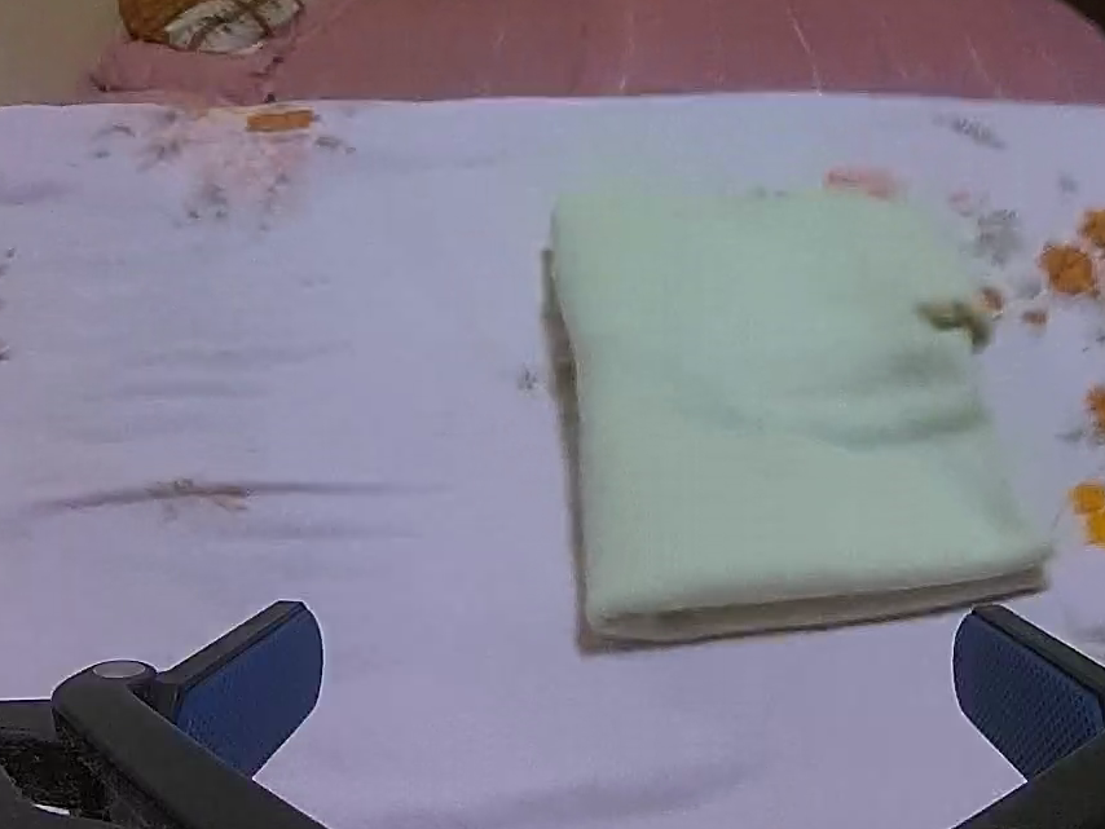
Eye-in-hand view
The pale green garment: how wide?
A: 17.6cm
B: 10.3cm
A
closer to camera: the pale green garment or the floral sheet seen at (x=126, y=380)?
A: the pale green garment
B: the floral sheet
A
